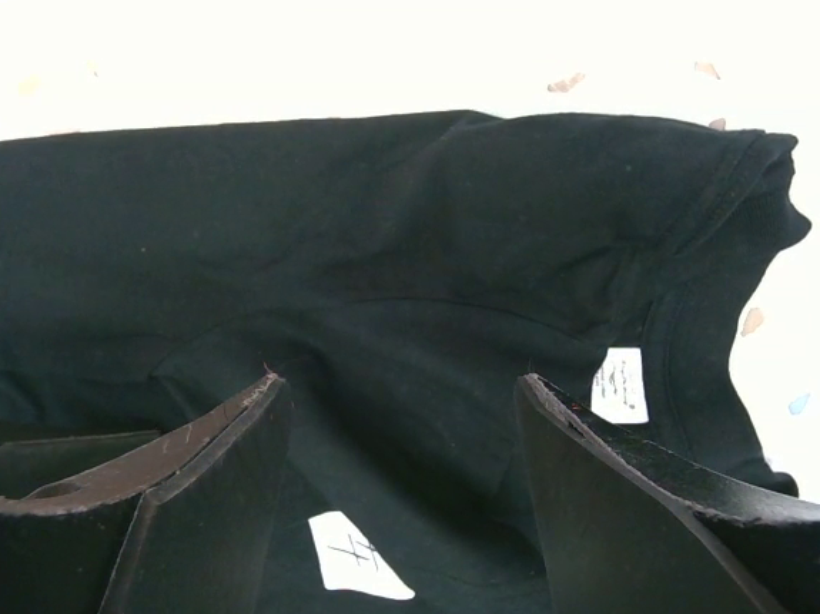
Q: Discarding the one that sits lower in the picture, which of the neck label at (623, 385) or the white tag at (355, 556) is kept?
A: the neck label
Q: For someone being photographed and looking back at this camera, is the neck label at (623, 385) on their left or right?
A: left
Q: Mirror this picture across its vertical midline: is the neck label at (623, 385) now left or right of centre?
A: left
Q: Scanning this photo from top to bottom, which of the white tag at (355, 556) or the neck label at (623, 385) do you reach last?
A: the white tag
